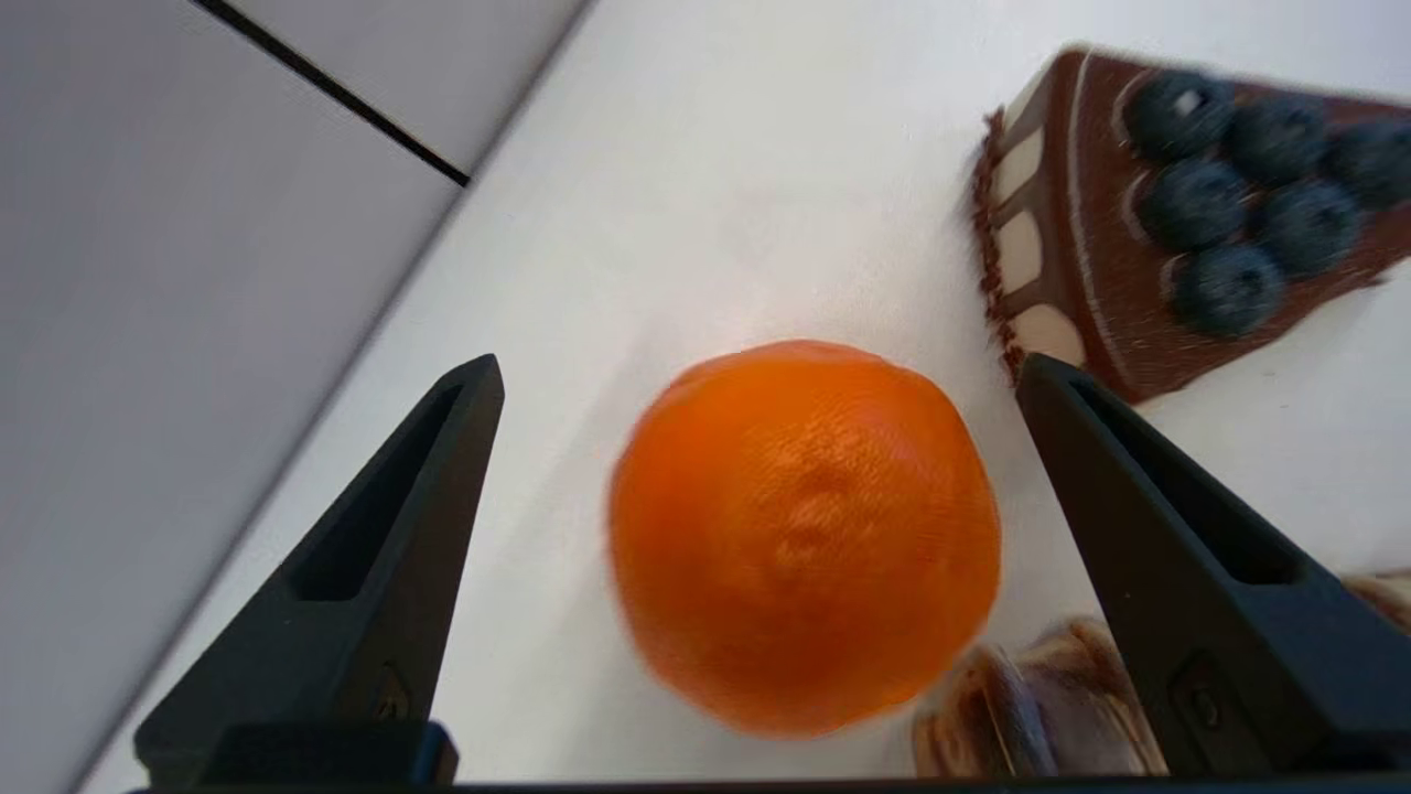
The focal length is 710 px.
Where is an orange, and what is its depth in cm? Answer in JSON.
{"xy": [806, 522], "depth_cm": 10.9}
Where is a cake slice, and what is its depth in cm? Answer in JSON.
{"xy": [1193, 207], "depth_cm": 12.4}
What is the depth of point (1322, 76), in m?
0.17
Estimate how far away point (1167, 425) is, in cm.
16.9
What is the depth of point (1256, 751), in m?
0.07
